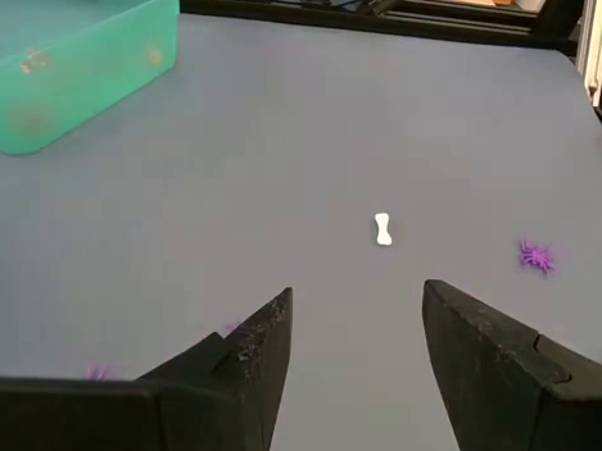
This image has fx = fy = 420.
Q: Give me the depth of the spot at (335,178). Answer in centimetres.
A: 30.8 cm
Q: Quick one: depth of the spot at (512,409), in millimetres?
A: 63 mm
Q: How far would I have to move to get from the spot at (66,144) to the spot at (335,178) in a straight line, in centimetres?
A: 19.5 cm
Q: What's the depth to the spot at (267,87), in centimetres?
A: 36.9 cm
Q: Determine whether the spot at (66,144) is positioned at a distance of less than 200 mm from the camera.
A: No
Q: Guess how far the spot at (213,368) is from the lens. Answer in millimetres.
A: 63 mm
